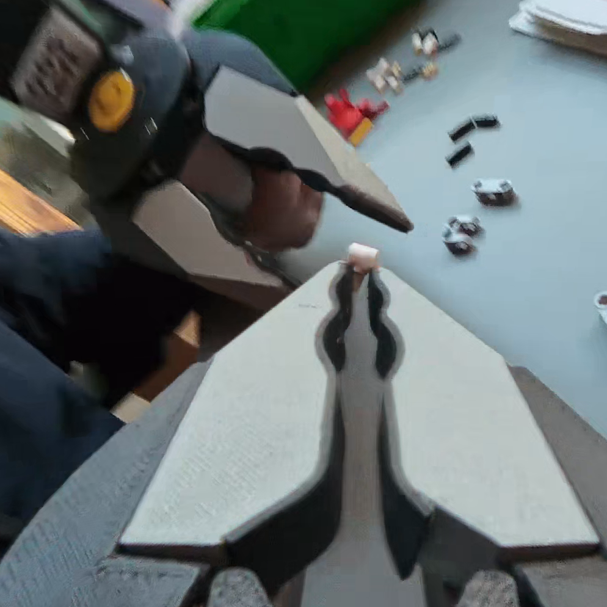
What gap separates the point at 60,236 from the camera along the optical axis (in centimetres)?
41.6

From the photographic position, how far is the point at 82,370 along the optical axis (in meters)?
0.46

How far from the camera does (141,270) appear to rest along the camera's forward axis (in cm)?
38.4

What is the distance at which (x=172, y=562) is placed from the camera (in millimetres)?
64

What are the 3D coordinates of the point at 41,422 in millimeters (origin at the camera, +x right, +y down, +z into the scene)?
(-147, 69, 304)

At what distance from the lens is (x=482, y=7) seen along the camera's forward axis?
380mm

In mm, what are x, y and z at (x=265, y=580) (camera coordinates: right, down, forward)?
(-5, 39, 70)

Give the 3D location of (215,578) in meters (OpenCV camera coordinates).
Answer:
(-0.010, 0.034, 0.061)

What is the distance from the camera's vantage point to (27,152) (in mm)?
4385

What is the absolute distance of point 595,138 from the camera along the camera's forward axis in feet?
0.72

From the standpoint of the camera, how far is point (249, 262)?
0.18m

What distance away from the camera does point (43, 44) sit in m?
0.20
